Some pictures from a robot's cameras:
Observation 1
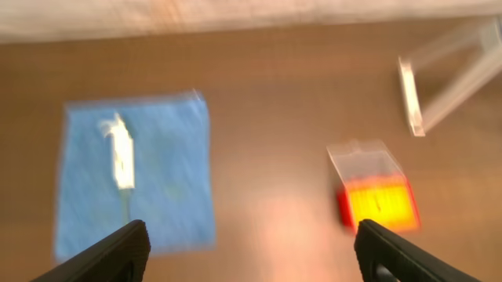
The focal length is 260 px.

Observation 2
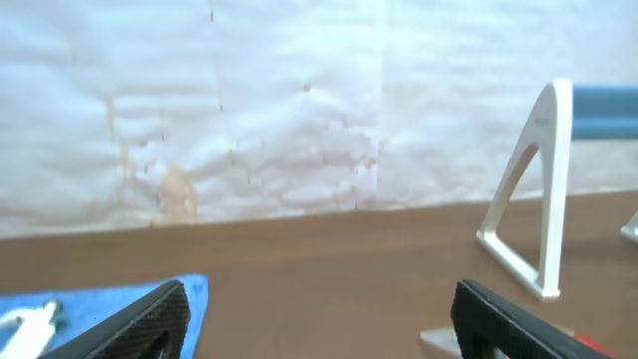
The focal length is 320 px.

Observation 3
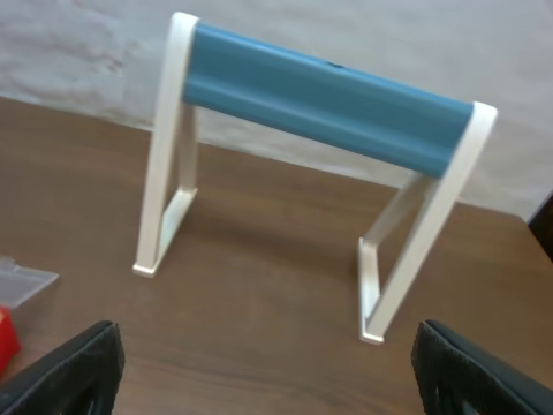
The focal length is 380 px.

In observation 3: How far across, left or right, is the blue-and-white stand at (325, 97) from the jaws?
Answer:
Right: 4.7cm.
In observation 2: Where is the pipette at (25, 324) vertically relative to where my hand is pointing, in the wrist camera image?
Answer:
Down: 22.7cm.
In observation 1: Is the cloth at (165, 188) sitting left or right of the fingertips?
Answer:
Left.
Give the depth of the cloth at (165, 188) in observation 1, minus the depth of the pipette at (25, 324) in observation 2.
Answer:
14.7cm.
